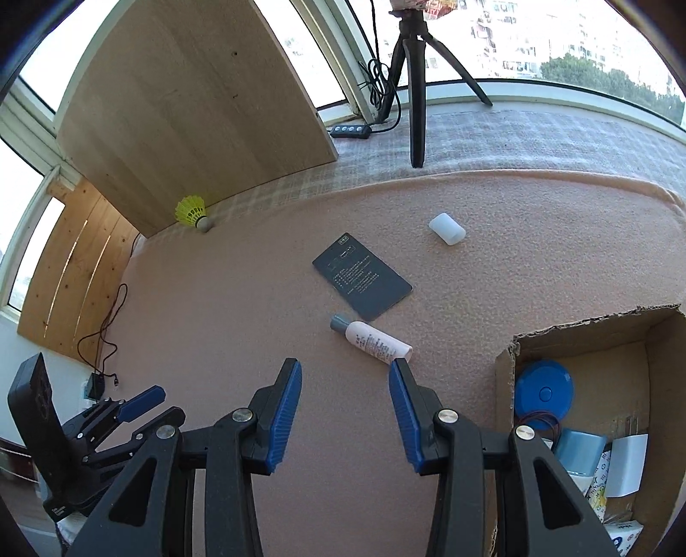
Q: If you push the yellow shuttlecock toward the centre of the photo, on which side of it are you, right or left?
A: Left
Q: Does the yellow shuttlecock fail to be farther from the lens than the grey cap near (340,323)?
A: No
Q: Assuming they are the same real size, which would fill less of this camera's frame, the yellow shuttlecock or the blue disc?
A: The yellow shuttlecock
Q: To line the white cylinder near (447,229) up vertically with the grey cap near (340,323) in the picture, must the white cylinder near (447,229) slide to the right?
A: No
Q: Someone directly in front of the camera, looking back at it, wants to face the white cylinder near (447,229). Should they turn right or left?
A: Left
Q: After rotating this photo by 360 degrees, is the dark card near (362,283) to the left or right of the blue disc?
A: Left
